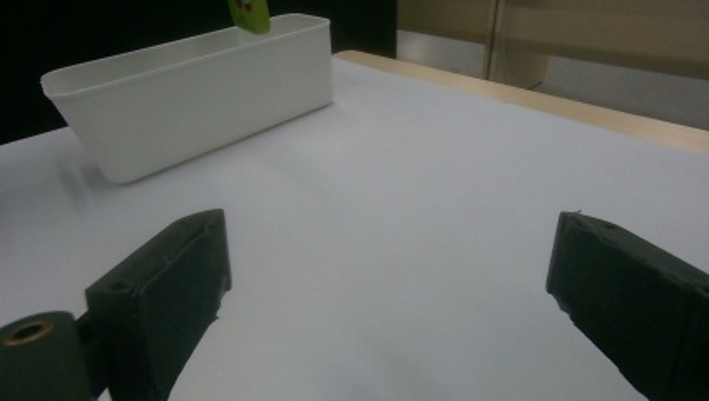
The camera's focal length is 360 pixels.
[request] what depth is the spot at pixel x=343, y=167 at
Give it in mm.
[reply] 340
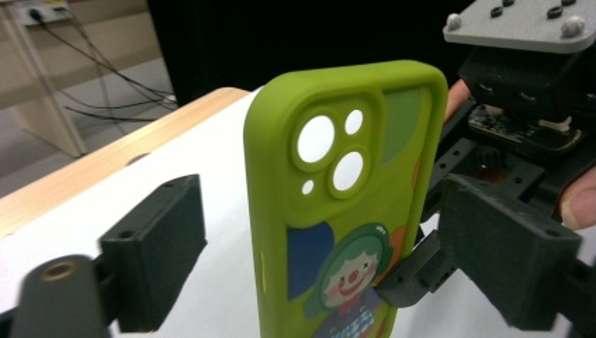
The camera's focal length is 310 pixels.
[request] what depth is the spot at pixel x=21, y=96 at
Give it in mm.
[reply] 1265
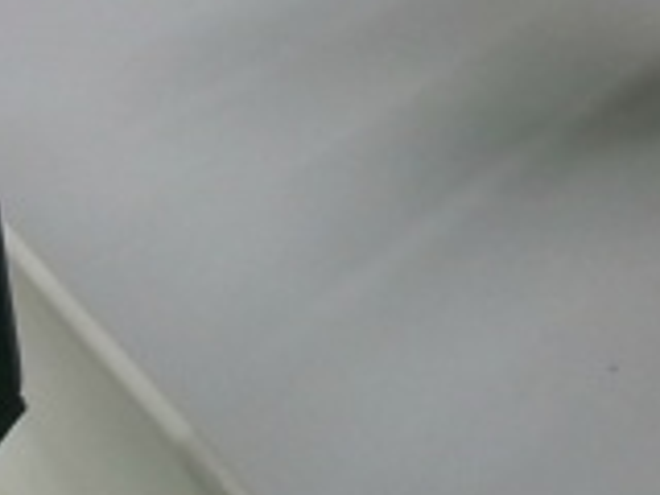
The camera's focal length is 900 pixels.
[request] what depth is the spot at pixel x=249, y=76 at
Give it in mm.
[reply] 346
